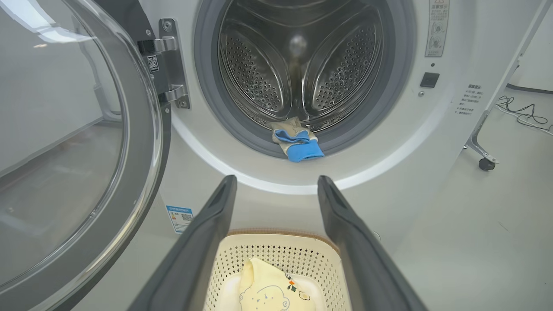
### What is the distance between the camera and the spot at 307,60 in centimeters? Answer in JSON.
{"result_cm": 35.7}

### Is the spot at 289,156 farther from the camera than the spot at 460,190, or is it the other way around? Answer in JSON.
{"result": "spot at 460,190"}

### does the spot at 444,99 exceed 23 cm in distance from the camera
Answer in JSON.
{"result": true}

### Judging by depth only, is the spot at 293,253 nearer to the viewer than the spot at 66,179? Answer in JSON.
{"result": false}

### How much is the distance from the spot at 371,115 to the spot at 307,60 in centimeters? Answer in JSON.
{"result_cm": 14.1}

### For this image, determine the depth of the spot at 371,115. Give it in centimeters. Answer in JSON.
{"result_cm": 34.9}

